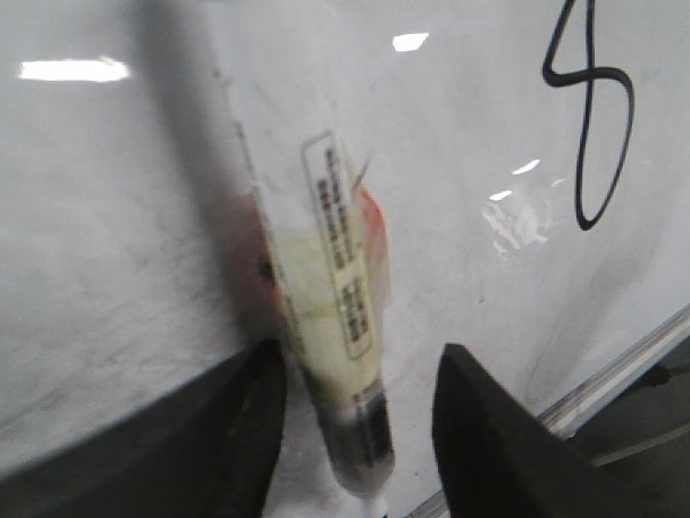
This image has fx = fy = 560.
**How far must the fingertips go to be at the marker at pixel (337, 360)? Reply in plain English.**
The Euclidean distance from the gripper fingertips to the marker at pixel (337, 360) is 30 millimetres.

